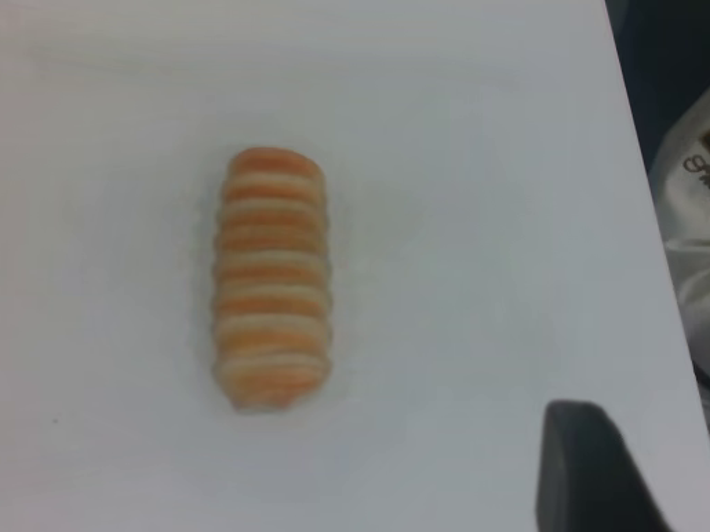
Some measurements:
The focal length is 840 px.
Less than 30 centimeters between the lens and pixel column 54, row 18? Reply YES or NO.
NO
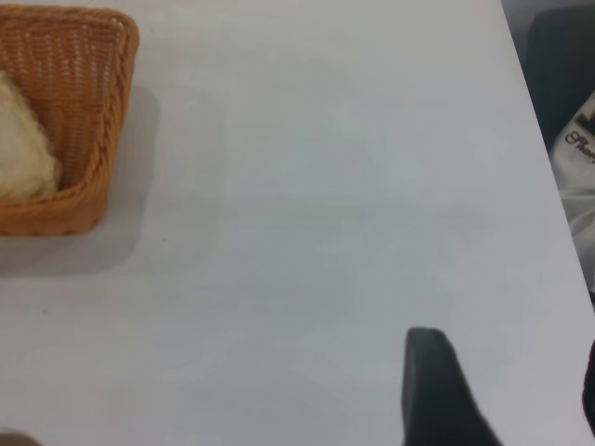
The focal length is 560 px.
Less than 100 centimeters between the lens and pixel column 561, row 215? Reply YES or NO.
YES
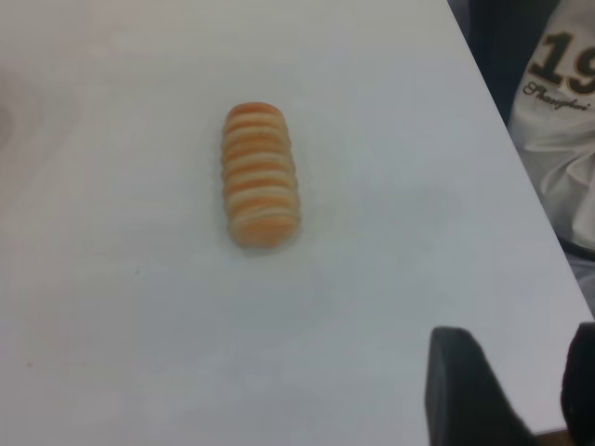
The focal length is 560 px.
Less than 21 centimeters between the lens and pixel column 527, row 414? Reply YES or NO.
NO
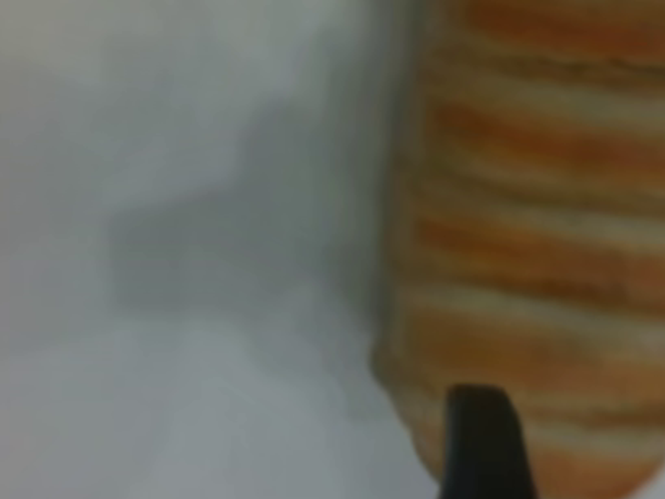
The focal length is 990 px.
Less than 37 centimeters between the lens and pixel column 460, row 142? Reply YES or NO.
YES
